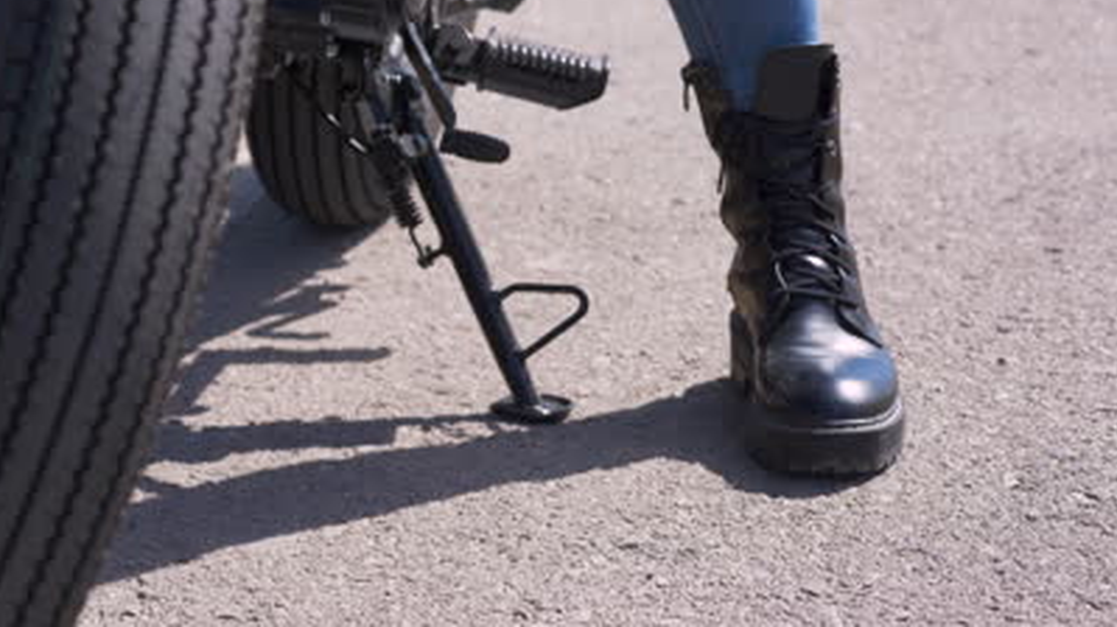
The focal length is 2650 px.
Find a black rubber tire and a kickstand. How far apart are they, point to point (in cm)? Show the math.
Black rubber tire: pixel (312, 149), depth ≈ 205.7 cm
Kickstand: pixel (468, 256), depth ≈ 173.8 cm
Difference across the image ≈ 15.8 cm
Depth difference = 205.7 - 173.8 = 31.9 cm
Total distance = √(difference across the image² + depth difference²) = √(15.8² + 31.9²) = 35.6 cm
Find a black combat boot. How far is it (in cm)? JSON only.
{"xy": [796, 275], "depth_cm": 178.3}
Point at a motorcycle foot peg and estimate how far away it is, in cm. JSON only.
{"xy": [522, 68], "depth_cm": 185.1}
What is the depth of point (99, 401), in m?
1.273
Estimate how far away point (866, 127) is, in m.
2.454
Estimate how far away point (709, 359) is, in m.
1.912
